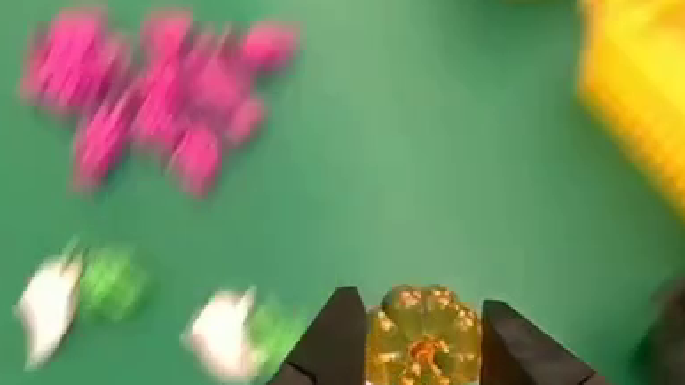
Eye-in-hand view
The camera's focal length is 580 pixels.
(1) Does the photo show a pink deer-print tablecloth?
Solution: no
(2) Is the point at <68, 229> in excess of 50 cm from the lens?
Solution: no
(3) Which is closer: the point at <112, 282>, the small orange pumpkin trinket? Answer in a sentence.
Solution: Depth-wise, of the point at <112, 282> and the small orange pumpkin trinket, the nearer is the small orange pumpkin trinket.
